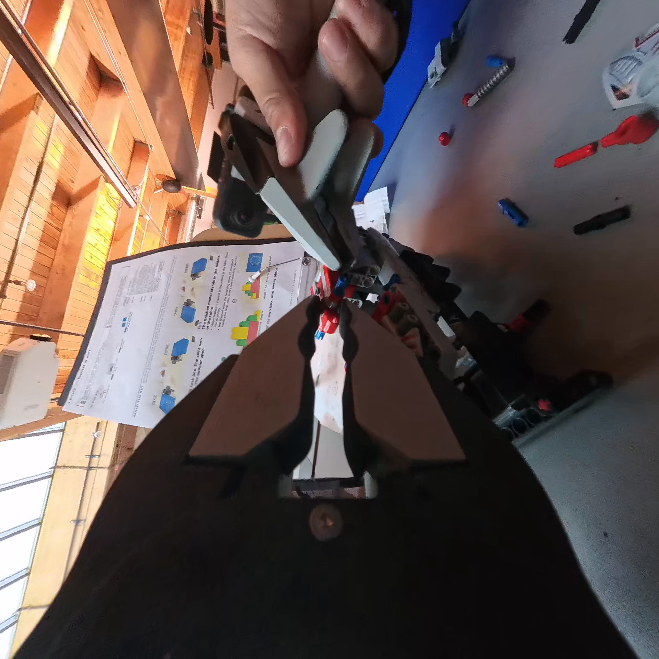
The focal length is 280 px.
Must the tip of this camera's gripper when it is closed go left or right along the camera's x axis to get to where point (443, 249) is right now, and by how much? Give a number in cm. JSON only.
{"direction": "right", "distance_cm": 8.7}

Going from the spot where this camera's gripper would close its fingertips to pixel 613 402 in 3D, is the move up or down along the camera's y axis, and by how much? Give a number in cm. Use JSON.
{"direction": "down", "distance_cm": 4.1}

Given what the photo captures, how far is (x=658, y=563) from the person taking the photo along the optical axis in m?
0.084

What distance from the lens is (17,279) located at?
10.323ft

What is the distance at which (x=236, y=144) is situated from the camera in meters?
0.157

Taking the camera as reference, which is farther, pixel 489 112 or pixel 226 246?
pixel 226 246

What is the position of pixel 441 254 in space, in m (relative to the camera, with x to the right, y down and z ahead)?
(0.086, -0.057, 0.211)

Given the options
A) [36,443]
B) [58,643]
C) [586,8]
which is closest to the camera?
[58,643]

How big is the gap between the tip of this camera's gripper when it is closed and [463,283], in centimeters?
9.6

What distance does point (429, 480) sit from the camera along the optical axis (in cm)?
6.0

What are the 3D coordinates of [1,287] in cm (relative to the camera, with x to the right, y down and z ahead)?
(-350.5, -45.3, 295.5)

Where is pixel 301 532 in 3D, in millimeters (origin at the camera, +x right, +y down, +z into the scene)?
(-5, 36, 49)

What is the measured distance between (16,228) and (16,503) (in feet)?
13.308

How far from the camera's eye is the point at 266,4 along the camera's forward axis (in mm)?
137

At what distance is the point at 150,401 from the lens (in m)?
0.396

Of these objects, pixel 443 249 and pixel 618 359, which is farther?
pixel 443 249

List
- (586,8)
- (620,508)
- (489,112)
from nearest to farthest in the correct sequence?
(620,508) → (586,8) → (489,112)

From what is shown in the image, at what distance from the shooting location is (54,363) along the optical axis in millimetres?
2626

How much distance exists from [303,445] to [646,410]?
0.370ft

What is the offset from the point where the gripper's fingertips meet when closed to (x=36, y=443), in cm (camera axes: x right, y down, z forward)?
(-460.8, 181.6, 419.7)

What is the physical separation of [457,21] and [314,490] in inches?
15.25

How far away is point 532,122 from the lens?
151 mm

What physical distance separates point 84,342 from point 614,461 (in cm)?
71.2

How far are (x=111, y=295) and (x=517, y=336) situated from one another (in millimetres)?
642

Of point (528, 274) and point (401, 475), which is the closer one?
point (401, 475)

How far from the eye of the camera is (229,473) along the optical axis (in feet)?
0.202

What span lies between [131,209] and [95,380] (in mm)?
5933
